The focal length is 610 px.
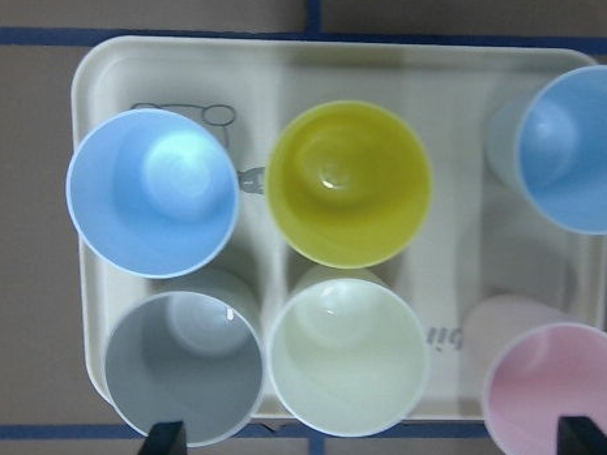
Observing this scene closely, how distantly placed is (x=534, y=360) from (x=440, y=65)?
17.2cm

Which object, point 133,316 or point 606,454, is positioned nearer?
point 606,454

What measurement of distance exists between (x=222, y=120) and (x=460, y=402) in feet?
0.704

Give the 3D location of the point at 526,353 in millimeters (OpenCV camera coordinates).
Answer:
(125, 71, 337)

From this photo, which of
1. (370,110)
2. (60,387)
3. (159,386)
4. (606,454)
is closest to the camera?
(606,454)

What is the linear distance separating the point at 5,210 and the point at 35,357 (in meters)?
0.088

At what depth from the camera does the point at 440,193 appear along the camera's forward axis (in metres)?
0.338

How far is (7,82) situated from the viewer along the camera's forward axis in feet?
1.075

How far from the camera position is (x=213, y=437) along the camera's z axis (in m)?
0.300

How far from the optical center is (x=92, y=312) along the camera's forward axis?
1.140ft

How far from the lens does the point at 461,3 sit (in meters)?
0.322

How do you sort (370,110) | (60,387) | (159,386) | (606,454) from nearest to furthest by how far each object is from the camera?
(606,454) → (370,110) → (159,386) → (60,387)

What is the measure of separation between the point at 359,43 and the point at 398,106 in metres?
0.040

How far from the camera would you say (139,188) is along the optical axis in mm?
329

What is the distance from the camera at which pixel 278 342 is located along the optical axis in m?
0.320

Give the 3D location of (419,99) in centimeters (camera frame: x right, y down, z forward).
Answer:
(6.4, -7.0, 32.9)

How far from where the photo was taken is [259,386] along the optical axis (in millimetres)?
313

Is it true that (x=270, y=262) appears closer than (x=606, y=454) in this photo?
No

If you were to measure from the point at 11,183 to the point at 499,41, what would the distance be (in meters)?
0.280

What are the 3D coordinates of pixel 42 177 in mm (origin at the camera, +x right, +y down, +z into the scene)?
(-145, -28, 340)

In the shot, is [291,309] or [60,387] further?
[60,387]

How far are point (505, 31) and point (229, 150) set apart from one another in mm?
164

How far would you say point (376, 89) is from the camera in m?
0.328
